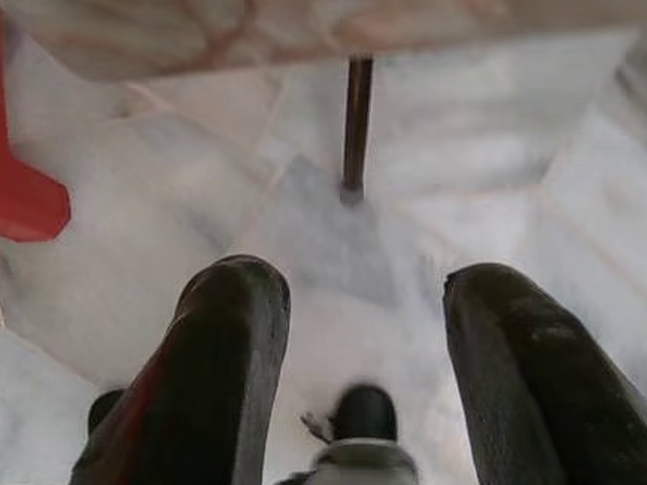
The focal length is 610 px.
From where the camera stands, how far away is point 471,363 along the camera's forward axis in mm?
87

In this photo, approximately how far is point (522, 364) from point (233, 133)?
0.65 meters

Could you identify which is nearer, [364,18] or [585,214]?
[364,18]

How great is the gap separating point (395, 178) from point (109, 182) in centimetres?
33.0

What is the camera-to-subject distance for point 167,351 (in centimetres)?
6.9

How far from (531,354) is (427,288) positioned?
0.60 metres

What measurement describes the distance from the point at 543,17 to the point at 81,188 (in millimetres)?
535

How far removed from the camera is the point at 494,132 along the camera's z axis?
68.3 cm

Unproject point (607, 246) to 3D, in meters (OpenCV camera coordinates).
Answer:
(0.319, 0.005, 0.666)

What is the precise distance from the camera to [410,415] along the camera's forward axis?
651mm

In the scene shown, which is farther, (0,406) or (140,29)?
(0,406)

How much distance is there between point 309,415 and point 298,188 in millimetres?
253

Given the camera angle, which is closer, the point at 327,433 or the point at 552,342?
the point at 552,342

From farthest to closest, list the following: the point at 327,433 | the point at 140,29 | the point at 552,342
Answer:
the point at 327,433, the point at 140,29, the point at 552,342

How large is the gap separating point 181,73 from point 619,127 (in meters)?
0.51

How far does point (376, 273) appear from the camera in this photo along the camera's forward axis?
0.67m

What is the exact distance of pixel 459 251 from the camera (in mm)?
670

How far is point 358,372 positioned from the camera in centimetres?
65.9

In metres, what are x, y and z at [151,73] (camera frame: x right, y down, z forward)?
(-0.120, -0.117, 0.415)

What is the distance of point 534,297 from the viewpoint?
0.08 m

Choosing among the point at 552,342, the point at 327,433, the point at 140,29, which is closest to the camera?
the point at 552,342

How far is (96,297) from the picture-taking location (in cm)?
68.4

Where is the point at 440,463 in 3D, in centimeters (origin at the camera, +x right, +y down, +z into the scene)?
(12.6, 23.9, 64.4)
